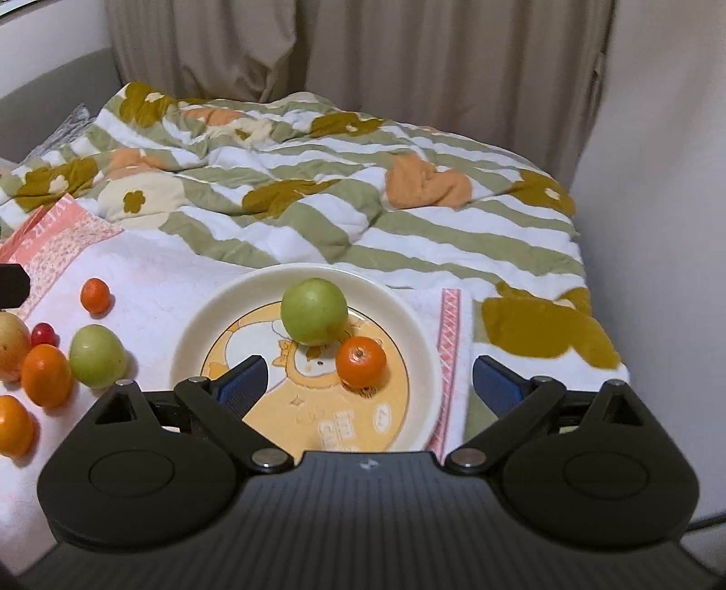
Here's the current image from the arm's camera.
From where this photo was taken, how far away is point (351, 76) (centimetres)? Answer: ~117.2 centimetres.
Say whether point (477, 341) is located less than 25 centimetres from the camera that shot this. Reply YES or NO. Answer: NO.
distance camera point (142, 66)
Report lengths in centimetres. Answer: ~113.1 centimetres.
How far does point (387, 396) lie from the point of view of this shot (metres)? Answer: ~0.244 metres.
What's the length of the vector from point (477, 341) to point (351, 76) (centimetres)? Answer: ~116.8 centimetres.
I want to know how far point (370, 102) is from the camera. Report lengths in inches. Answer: ~48.5 inches.
